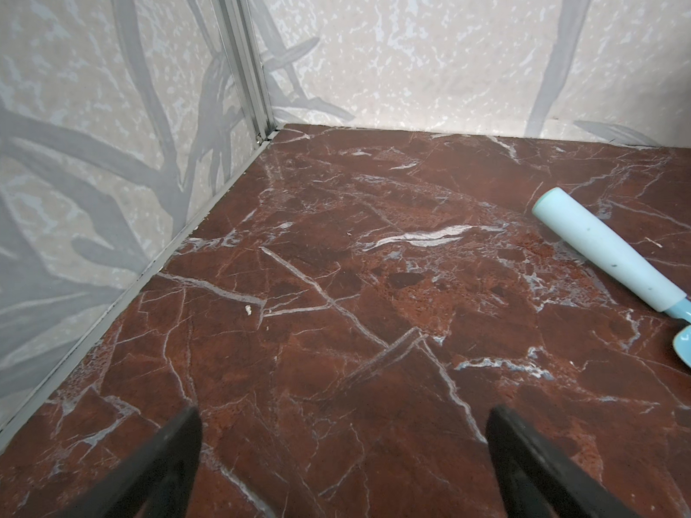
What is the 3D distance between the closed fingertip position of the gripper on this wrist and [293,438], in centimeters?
8.6

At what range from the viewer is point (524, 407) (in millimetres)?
164

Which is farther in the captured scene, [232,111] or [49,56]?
[232,111]

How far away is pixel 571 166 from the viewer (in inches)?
12.16

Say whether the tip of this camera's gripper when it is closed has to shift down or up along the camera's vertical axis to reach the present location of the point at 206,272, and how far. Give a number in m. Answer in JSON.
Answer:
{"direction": "up", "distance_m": 0.040}

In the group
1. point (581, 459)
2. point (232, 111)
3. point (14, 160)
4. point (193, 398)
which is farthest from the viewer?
point (232, 111)

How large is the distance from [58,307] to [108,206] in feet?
0.305

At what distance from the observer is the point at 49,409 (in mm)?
183

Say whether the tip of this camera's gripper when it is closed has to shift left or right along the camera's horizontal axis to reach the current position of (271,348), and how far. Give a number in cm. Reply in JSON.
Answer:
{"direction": "left", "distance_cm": 5.0}

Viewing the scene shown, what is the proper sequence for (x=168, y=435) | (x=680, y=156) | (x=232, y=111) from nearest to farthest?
(x=168, y=435) < (x=680, y=156) < (x=232, y=111)

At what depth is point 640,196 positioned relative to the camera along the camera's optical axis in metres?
0.271

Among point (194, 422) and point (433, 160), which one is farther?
point (433, 160)

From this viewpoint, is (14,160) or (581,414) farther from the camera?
(14,160)

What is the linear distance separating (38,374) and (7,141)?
174mm

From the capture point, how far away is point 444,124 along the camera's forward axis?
0.408 metres

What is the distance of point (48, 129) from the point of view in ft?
0.748

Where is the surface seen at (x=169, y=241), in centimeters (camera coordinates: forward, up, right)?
(34.8, 1.9, -21.2)

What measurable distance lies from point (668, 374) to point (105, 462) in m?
0.325

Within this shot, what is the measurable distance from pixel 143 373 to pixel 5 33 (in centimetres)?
23.9

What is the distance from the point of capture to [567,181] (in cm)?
29.3

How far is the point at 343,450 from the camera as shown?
15.7 cm

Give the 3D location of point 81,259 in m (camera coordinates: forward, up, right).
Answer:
(0.264, 0.000, -0.240)

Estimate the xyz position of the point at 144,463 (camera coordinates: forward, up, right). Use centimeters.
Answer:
(7.1, -4.7, -4.9)

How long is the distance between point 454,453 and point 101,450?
0.196 meters

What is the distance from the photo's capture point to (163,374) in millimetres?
192

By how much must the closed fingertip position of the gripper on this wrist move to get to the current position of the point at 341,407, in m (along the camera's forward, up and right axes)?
(0.077, -0.031, -0.001)

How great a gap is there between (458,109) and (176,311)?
0.399 metres
